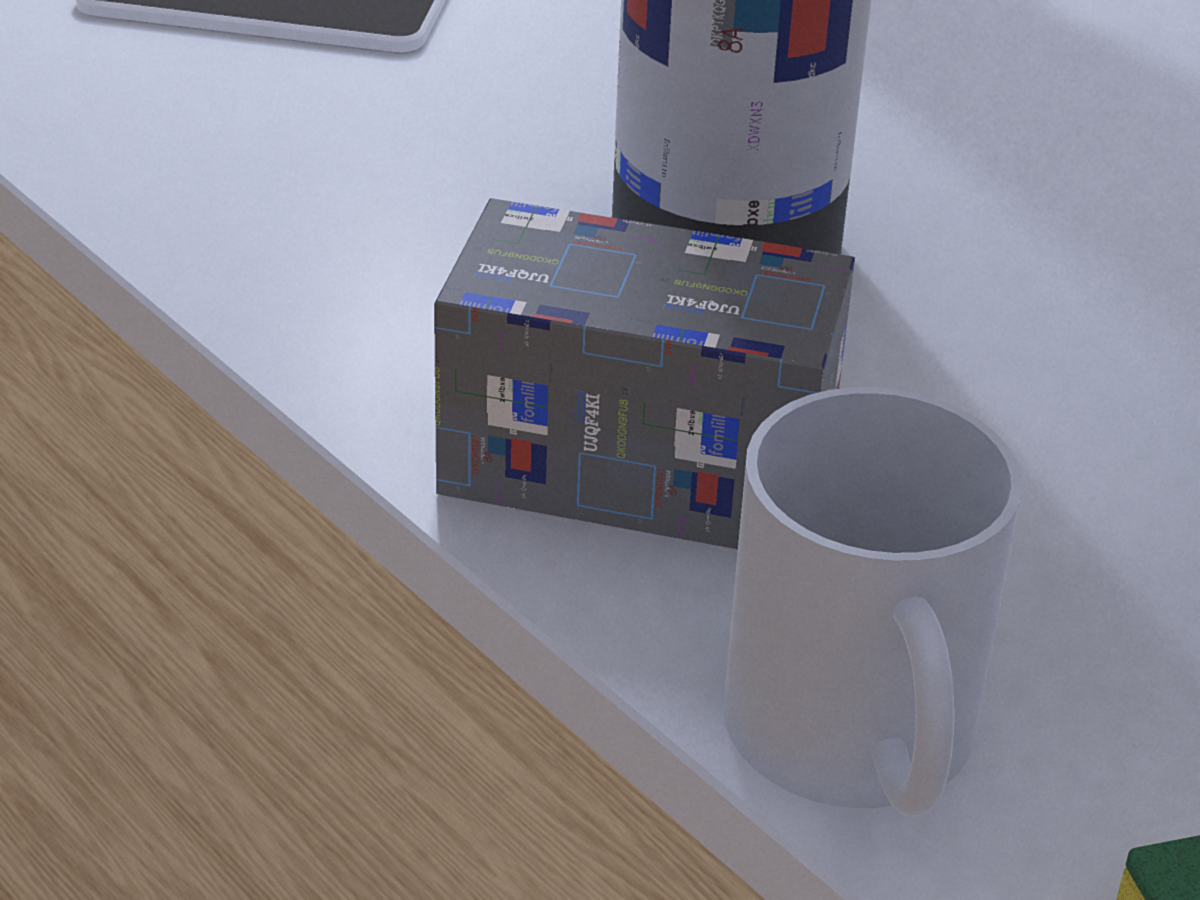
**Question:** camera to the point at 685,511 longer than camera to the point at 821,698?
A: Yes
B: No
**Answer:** A

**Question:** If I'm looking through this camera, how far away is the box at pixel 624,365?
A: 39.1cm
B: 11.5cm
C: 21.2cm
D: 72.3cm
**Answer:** D

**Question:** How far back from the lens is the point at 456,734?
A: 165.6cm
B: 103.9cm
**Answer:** A

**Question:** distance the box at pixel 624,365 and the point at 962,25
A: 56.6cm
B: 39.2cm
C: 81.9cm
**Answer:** B

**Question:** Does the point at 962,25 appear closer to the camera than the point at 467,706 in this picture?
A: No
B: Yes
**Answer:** B

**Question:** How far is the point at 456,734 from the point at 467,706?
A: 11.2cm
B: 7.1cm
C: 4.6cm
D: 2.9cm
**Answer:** D

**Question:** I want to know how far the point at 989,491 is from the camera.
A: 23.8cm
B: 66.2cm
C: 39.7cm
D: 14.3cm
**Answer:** B

